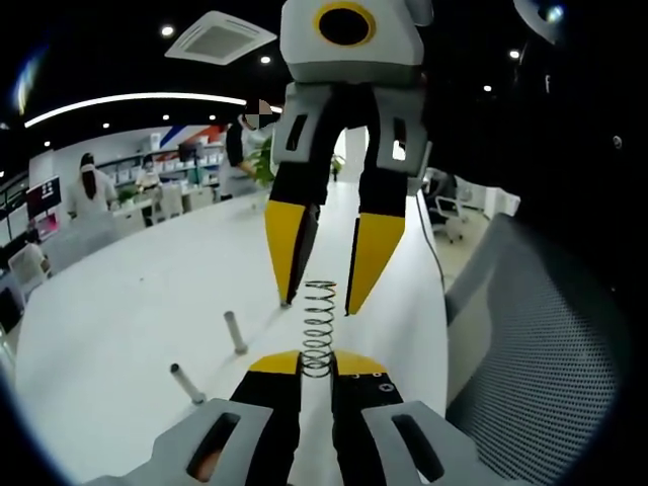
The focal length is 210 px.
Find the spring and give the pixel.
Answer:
(319,323)

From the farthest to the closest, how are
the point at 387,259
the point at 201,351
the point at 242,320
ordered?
the point at 242,320, the point at 201,351, the point at 387,259

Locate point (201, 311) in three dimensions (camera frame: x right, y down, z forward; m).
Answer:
(-0.187, 0.094, 0.288)

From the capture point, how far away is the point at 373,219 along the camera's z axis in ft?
0.293

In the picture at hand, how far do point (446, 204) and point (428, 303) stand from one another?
10.862 ft

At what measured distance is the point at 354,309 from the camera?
0.093m

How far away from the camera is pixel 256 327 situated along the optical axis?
0.863 ft

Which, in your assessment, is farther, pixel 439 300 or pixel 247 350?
pixel 439 300

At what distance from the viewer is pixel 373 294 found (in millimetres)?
328

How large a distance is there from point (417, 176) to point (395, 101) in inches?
1.86

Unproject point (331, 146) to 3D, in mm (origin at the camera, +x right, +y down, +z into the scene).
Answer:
(5, -60, 113)

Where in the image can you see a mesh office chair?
[547, 345]

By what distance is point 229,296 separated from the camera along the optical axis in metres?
0.329

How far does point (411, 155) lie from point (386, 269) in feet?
1.078

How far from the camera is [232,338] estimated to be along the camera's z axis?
0.691ft

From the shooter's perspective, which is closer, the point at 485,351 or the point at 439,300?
the point at 485,351

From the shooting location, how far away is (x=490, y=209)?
12.066 feet

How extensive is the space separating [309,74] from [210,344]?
29.1 cm

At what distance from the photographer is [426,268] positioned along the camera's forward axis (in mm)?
394
